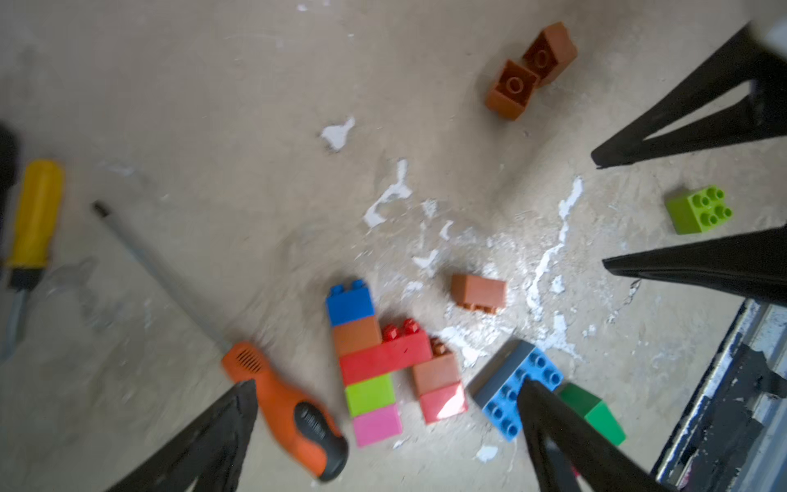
**Question:** With a dark bar growing down from the image's top, would the stud-up orange brick seen at (476, 292) stay uncovered longer than the orange lego brick seen at (550, 53)?
**Answer:** yes

**Question:** If pixels are streamed from the bottom row upward, does the stud-up orange brick seen at (476, 292) arrive after the orange lego brick seen at (550, 53)?
**Answer:** no

**Question:** If this image were displayed normally, would the orange lego brick seen at (550, 53) show up on the right or left half?
**Answer:** right

